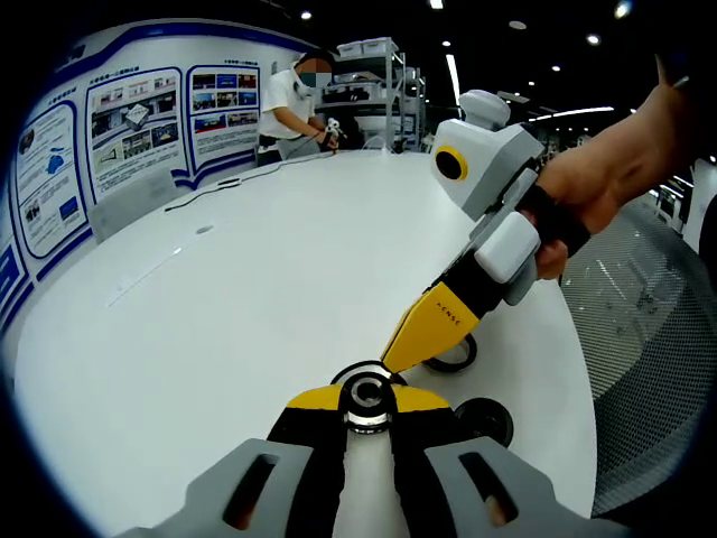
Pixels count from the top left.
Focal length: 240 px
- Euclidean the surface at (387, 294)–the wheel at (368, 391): 116 mm.
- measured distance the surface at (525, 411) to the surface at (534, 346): 68 mm.
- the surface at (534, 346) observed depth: 164 mm.
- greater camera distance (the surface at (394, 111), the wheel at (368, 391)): The surface at (394, 111).
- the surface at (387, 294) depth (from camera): 231 mm.
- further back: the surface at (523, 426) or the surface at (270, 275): The surface at (270, 275).
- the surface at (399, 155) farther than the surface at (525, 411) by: 1156 mm.
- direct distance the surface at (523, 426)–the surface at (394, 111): 3113 mm.
